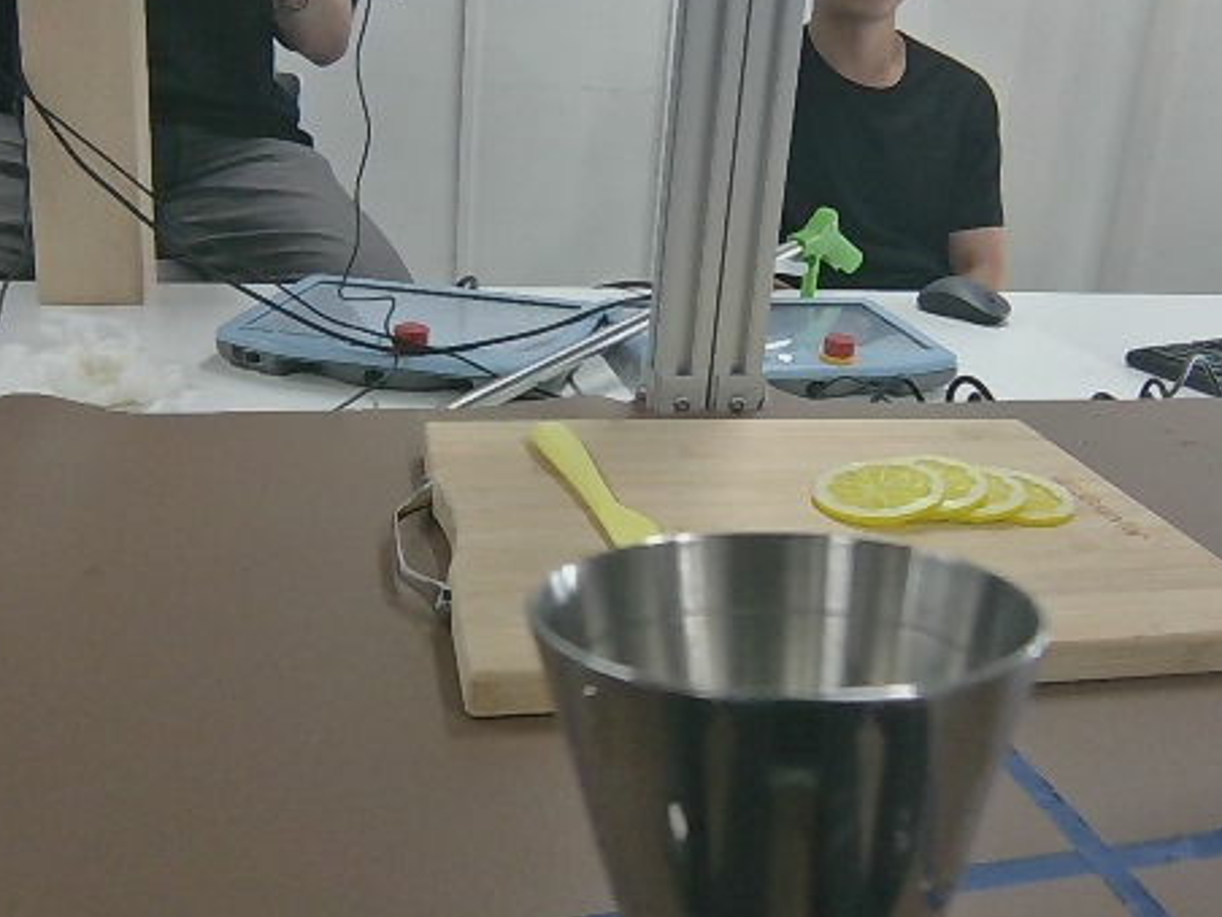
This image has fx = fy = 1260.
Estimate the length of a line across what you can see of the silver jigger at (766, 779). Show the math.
Physical size ~ 4.3 cm
Edge pixels: (579, 779), (990, 779)
Size in pixels = 990 - 579 = 411 px
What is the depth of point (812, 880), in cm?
12.6
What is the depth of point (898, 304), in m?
1.479
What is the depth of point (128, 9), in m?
1.133
